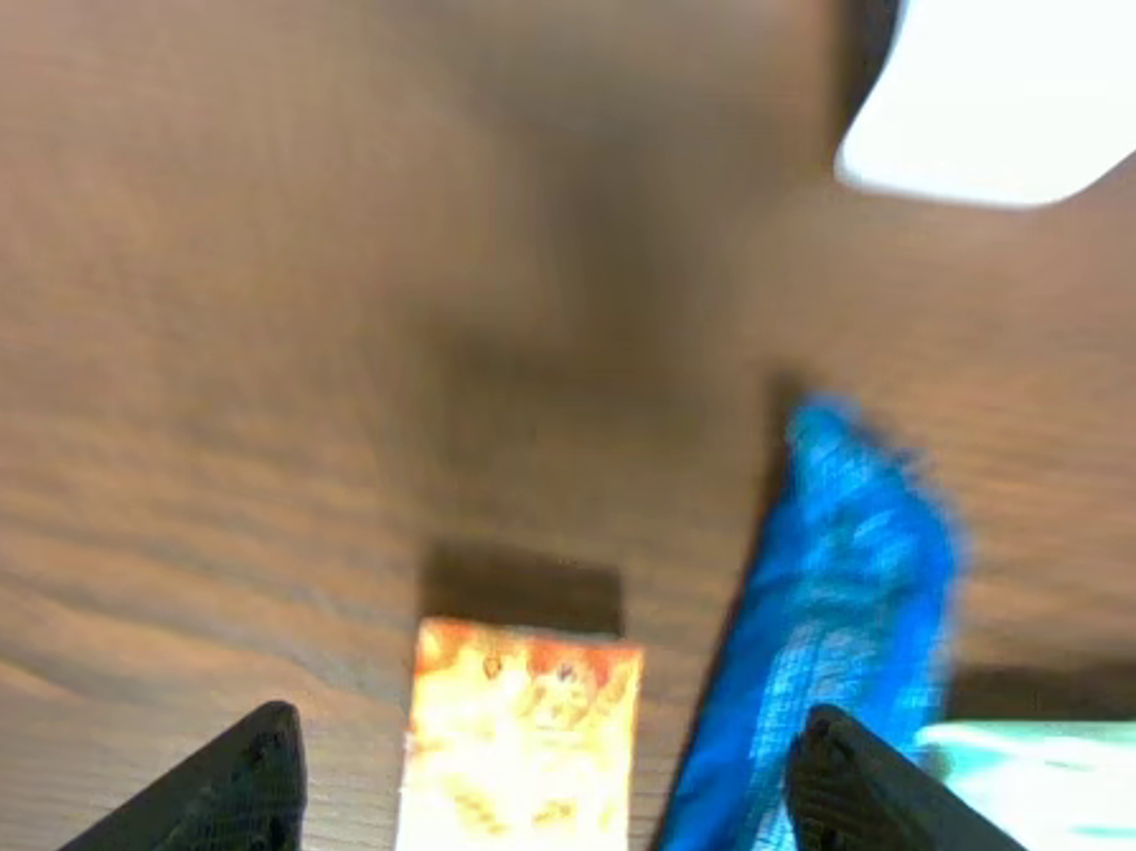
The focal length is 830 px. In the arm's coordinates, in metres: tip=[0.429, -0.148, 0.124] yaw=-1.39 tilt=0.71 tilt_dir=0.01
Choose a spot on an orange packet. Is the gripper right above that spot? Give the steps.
Orange packet: pixel (512, 839)
Spot straight below the gripper: (476, 705)
Error right in the picture ≈ 0.009 m
Error up in the picture ≈ -0.029 m
Picture right, in the arm's axes = (cos(yaw), sin(yaw)) = (cos(-1.39), sin(-1.39)) = (0.180, -0.984)
Picture up, in the arm's axes = (-sin(yaw), cos(yaw)) = (0.984, 0.180)
Move = error right · picture right + error up · picture up = 0.009 · (0.180, -0.984) + (-0.029) · (0.984, 0.180) = (-0.027, -0.014) m
New position = tip + move = (0.429, -0.148) + (-0.027, -0.014) = (0.402, -0.162) m
Length of the move = √((-0.027)² + (-0.014)²) = 0.030 m
Lined up (within 0.02 m)? 0.030 ≥ 0.02, so no
